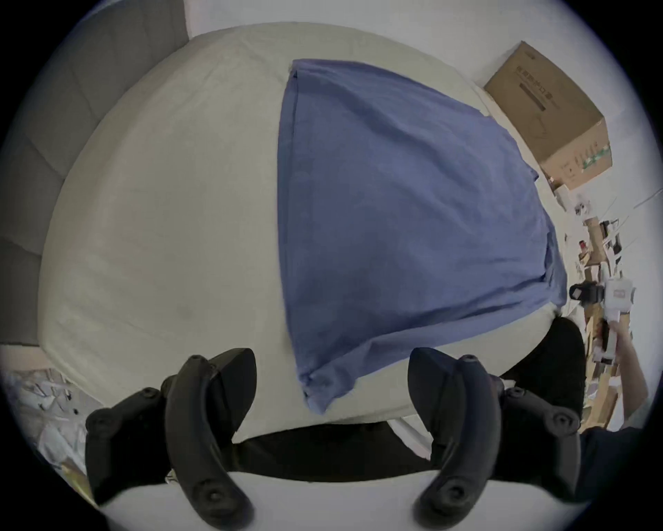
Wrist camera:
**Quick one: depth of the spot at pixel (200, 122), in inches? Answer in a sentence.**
The spot at pixel (200, 122) lies at roughly 6.1 in from the camera.

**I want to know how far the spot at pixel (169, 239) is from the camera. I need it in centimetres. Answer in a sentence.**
The spot at pixel (169, 239) appears at a camera distance of 13.0 cm.

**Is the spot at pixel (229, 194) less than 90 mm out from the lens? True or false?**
false

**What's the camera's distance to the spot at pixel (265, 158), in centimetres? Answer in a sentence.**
In this image, the depth of the spot at pixel (265, 158) is roughly 15.9 cm.

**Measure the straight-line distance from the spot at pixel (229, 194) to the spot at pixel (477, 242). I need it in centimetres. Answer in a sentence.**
From the spot at pixel (229, 194) to the spot at pixel (477, 242) it is 27.4 cm.

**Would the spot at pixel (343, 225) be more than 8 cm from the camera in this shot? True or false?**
true

